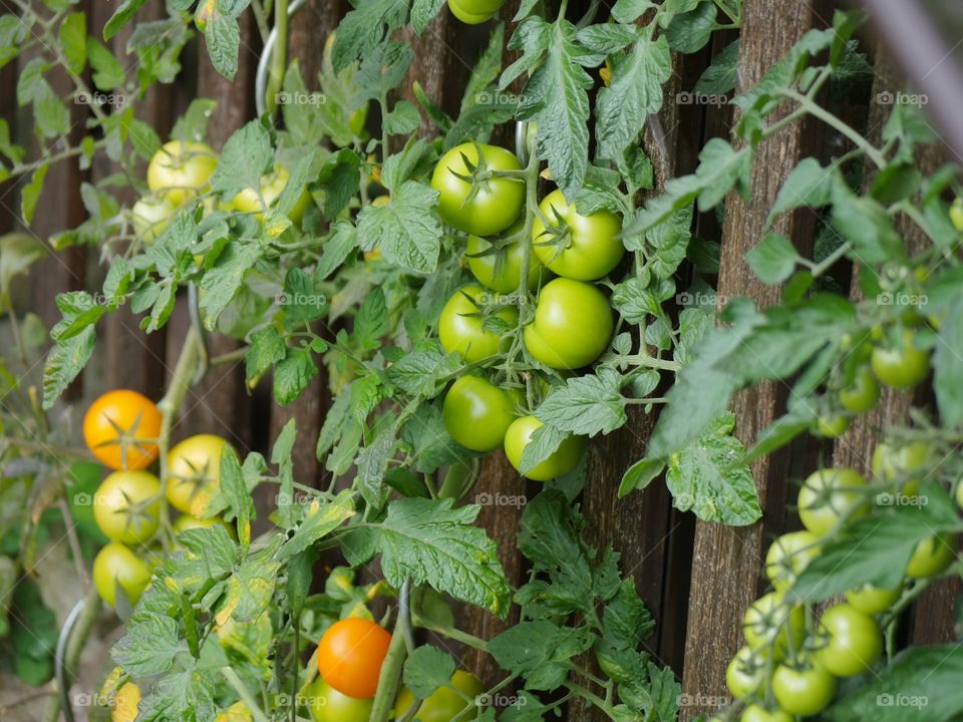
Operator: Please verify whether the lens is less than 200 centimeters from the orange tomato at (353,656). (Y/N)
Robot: Y
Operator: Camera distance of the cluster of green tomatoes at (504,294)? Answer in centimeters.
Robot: about 103.2 centimeters
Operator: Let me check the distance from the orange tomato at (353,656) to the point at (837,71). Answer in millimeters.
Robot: about 512 millimeters
